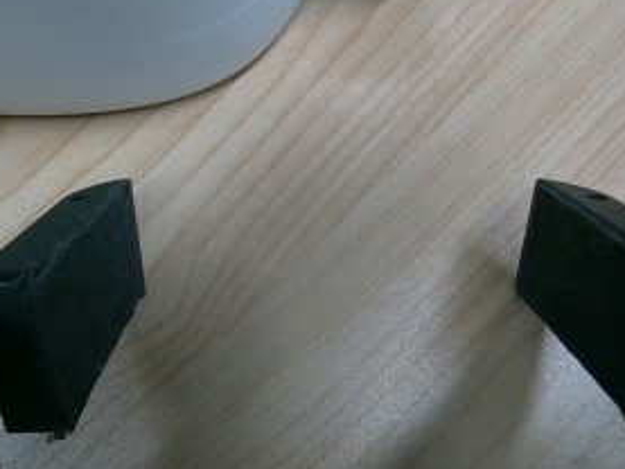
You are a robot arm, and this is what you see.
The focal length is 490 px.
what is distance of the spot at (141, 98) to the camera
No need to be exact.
Roughly 0.11 metres from the viewpoint.
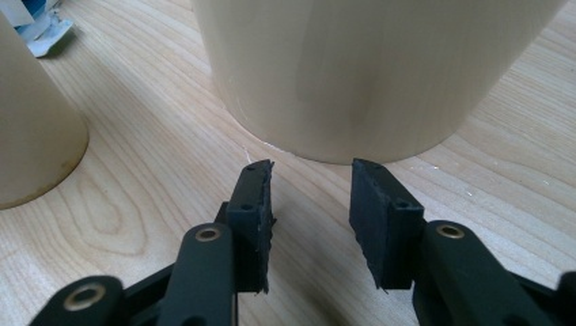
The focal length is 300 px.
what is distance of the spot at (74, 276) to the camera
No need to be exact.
Roughly 0.10 metres from the viewpoint.
